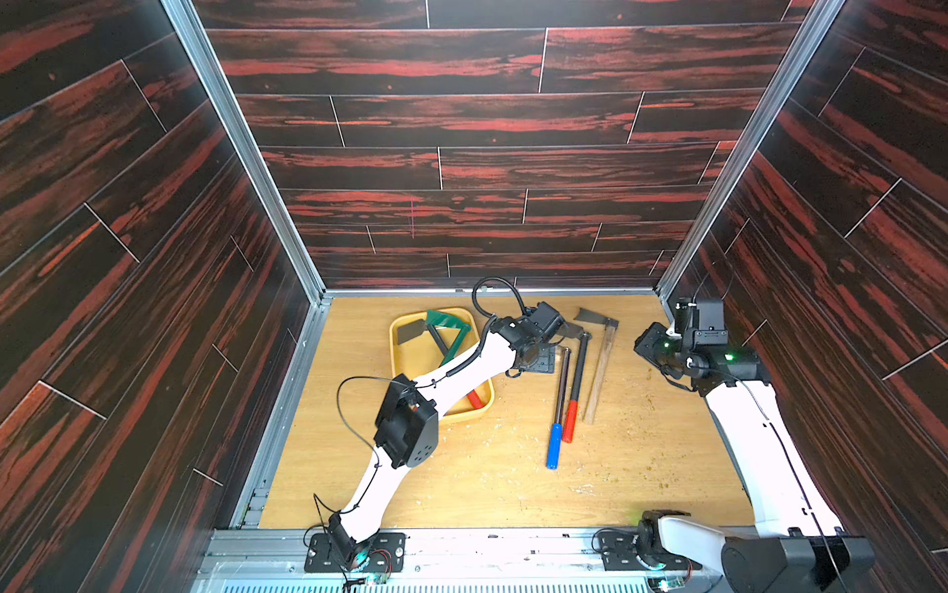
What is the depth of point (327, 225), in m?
1.048
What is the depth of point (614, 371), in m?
1.040
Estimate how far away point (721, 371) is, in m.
0.483
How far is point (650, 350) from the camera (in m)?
0.674
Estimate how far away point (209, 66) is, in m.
0.733
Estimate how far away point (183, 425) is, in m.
0.696
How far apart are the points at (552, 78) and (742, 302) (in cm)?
68.7
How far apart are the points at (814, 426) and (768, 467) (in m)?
0.437
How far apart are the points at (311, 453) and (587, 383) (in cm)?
74.0
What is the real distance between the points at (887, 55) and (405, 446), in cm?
99.4
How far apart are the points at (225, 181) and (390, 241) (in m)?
0.419
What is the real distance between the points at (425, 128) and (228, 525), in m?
1.017
